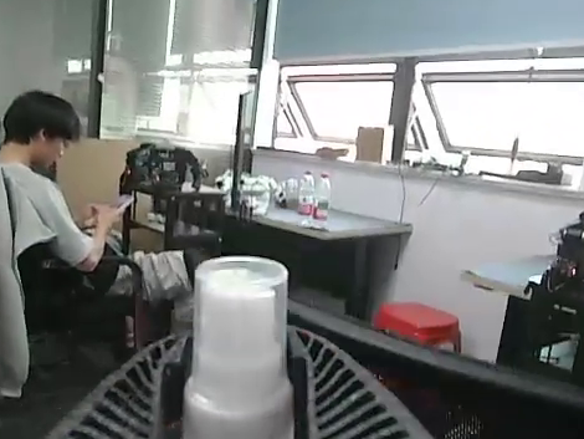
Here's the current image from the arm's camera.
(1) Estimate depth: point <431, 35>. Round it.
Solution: 206 cm
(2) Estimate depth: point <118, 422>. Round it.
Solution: 9 cm
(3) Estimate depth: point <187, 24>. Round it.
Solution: 286 cm
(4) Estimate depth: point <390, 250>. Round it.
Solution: 228 cm
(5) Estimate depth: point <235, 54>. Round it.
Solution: 280 cm
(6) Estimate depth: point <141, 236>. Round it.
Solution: 194 cm
